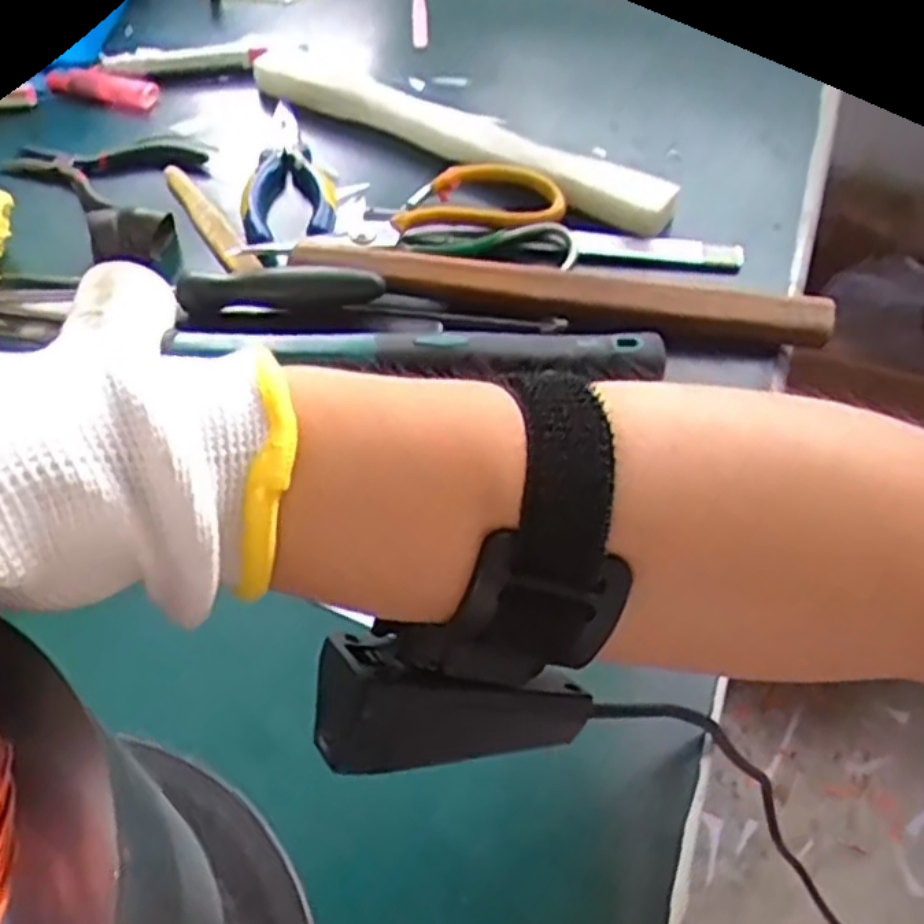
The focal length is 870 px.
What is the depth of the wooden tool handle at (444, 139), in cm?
54.5
